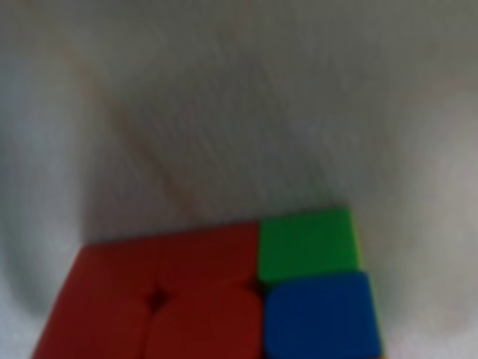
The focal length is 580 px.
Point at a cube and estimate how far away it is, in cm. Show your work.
Position in the image: (319, 318)
Opposite edges: (264, 327), (374, 314)
Size in pixels = √((374 - 264)² + (327 - 314)²) = 111 px
Physical size ≈ 1.8 cm
Depth = focal length · physical size / size in pixels = 580 · 1.8 / 111 = 9.4 cm
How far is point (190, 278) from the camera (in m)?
0.10
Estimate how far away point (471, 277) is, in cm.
12.9
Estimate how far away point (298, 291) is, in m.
0.10
